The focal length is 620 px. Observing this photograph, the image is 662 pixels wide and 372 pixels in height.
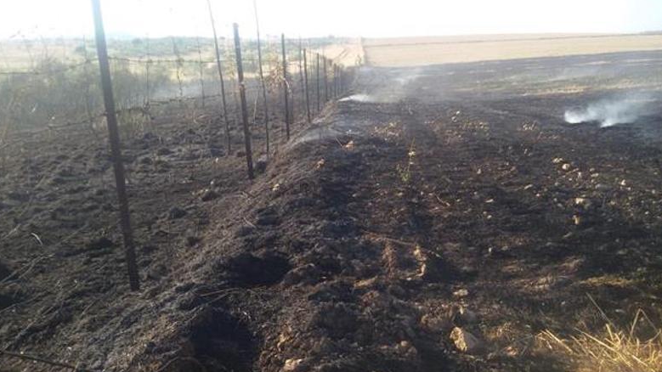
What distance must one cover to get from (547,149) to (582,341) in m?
6.13

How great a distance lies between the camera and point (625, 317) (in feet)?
13.1

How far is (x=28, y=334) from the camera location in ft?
14.2

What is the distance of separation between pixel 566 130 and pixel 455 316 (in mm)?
8203

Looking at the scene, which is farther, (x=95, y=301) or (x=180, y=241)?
(x=180, y=241)

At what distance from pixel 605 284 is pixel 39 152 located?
10440 mm

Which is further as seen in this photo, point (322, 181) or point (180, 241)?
point (322, 181)

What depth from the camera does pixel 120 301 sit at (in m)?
4.77

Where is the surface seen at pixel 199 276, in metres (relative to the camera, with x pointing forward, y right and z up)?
(4.78, -1.01, -0.70)

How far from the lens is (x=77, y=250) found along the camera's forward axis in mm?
6055

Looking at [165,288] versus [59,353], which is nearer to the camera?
[59,353]

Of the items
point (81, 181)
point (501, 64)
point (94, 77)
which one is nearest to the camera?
point (81, 181)

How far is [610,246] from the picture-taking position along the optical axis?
5159 mm

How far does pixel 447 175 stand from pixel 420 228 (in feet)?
7.71

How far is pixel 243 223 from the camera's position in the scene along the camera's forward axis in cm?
617

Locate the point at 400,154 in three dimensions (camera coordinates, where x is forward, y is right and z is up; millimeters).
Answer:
(9746, 1096, 501)

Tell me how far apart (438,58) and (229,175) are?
43.6m

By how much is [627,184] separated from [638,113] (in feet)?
23.3

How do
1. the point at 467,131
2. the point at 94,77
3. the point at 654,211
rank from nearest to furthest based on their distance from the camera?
the point at 654,211 → the point at 467,131 → the point at 94,77

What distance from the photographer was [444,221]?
6195 millimetres

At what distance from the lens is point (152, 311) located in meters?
4.29

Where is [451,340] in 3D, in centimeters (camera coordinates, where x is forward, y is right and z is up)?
(380, 74, -95)

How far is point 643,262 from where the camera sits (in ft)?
15.8
